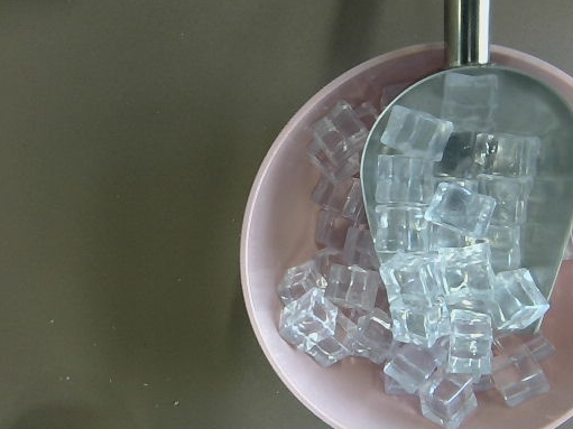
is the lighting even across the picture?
no, the left side is fairly dim while the right side is brighter with some shiny highlights.
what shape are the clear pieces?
they're roughly cube-shaped.
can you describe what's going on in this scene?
a pink bowl full of clear, ice-like cubes sits on a plain brownish-grey surface. a metal scoop rests in the bowl with a bunch of the cubes on it.
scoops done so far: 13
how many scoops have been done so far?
13 scoops
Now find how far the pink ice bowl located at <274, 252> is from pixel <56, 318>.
About 0.16 m, straight-line.
